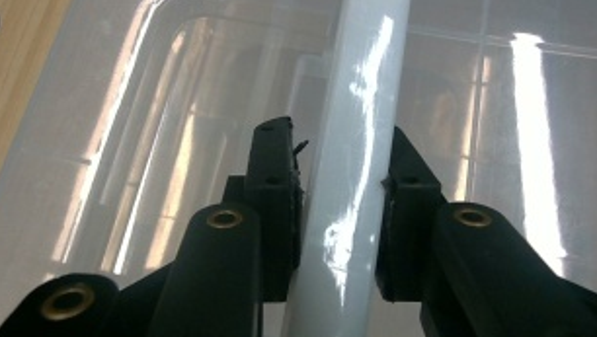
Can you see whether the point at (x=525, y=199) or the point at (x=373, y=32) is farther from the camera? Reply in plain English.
Farther: the point at (x=525, y=199)
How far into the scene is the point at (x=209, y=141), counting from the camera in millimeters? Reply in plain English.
308mm.
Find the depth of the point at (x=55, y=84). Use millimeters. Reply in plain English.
325mm from the camera.
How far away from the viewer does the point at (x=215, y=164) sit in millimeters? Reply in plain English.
Its depth is about 303mm.
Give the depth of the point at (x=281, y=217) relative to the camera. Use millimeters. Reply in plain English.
It's 87mm away.
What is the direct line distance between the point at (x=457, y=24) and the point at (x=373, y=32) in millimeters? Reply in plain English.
Best guess: 265mm.
